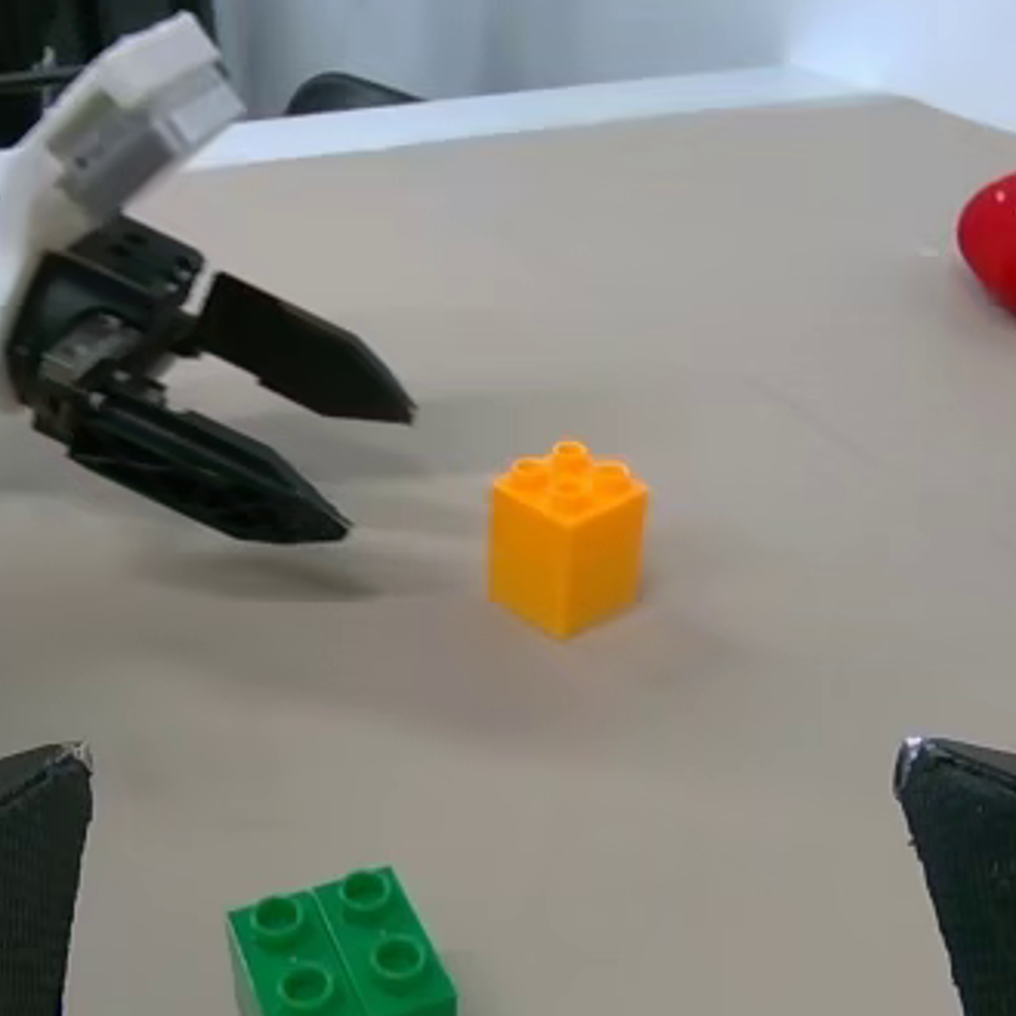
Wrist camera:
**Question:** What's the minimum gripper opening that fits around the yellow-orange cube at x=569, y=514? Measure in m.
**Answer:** about 0.040 m

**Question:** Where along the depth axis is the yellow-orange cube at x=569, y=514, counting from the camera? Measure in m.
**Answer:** about 0.310 m

